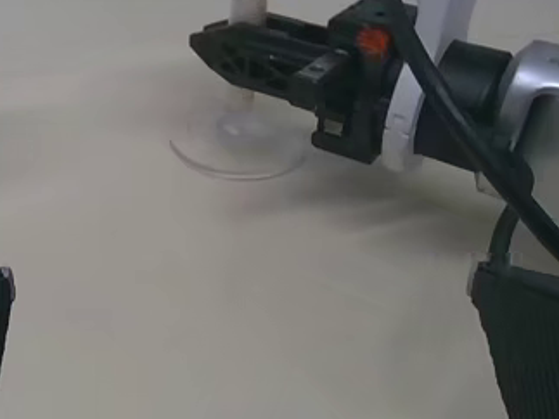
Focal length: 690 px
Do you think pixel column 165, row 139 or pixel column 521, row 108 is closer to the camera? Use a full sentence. From the camera's viewpoint, the closer of pixel column 165, row 139 and pixel column 521, row 108 is pixel column 521, row 108.
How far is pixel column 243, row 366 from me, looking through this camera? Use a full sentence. Relative to the camera, pixel column 243, row 366 sits at a depth of 24.6 cm.
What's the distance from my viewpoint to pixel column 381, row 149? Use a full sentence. The image puts pixel column 381, row 149 at a depth of 28.9 cm.
